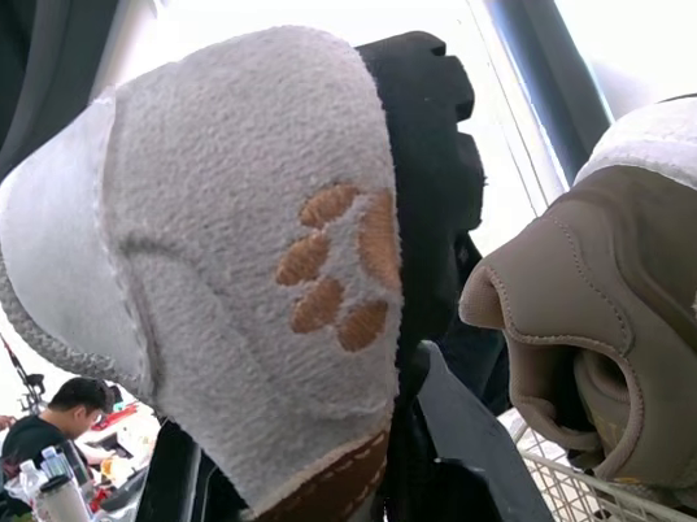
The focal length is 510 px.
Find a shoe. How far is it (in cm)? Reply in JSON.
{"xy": [244, 260], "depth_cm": 5.7}
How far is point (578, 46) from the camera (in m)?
1.051
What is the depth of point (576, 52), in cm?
106.3
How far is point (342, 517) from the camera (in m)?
0.063
